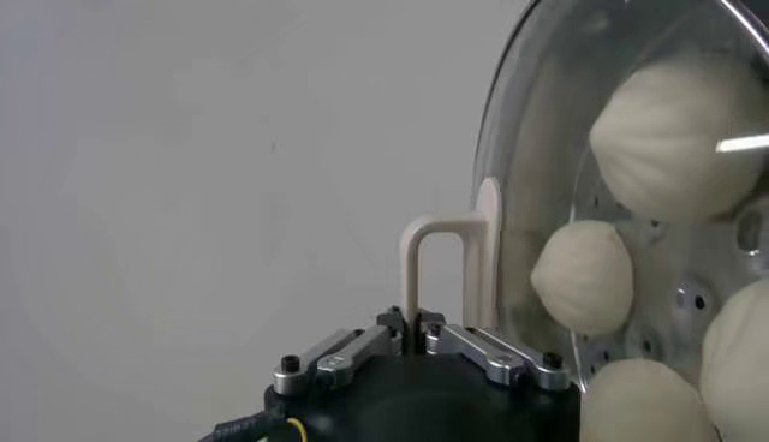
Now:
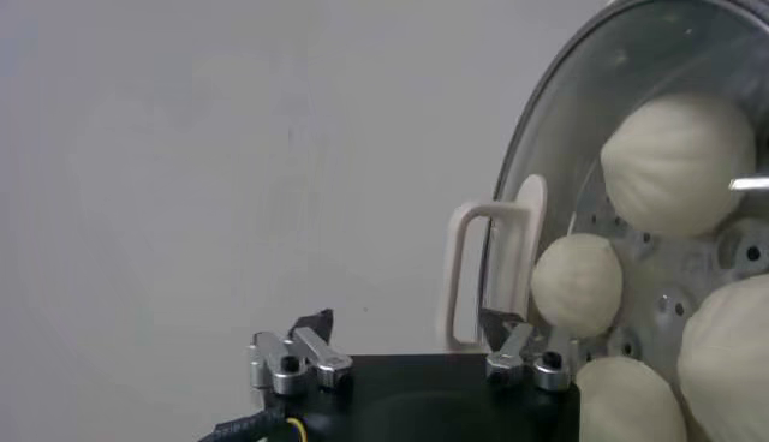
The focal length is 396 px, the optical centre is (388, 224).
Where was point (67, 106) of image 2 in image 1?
[51, 146]
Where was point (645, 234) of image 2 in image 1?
[652, 220]
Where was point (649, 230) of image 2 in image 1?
[653, 216]
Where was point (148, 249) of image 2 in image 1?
[149, 280]
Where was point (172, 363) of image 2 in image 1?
[188, 391]
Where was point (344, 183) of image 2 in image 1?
[336, 189]
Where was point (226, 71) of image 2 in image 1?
[202, 89]
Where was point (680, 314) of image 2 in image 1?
[701, 308]
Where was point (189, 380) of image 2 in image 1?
[207, 406]
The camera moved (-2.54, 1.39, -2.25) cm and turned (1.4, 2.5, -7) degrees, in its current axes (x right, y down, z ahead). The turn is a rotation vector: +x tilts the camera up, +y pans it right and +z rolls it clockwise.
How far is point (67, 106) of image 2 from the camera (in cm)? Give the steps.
Same point in image 1: (51, 146)
Lens distortion: small
With the camera's turn undone = (51, 146) rotated by (-1.4, -2.5, 7) degrees = (34, 110)
Parallax in x = 34 − 67 = -33 px
Pixels from centre = 34 − 388 = -354 px
Depth = (focal length × move right − pixels from centre × move ahead) / parallax = (396 × (-2.54) − (-354) × (-2.25)) / (-33) = (-1005.84 − 796.5) / (-33) = -1802.34 / (-33) = 54.6 cm
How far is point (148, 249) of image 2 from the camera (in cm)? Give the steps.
Same point in image 1: (149, 280)
Lens distortion: small
With the camera's turn undone = (149, 280) rotated by (-1.4, -2.5, 7) degrees = (118, 260)
Parallax in x = 118 − 148 = -30 px
Pixels from centre = 118 − 388 = -270 px
Depth = (focal length × move right − pixels from centre × move ahead) / parallax = (396 × (-2.54) − (-270) × (-2.25)) / (-30) = (-1005.84 − 607.5) / (-30) = -1613.34 / (-30) = 53.8 cm
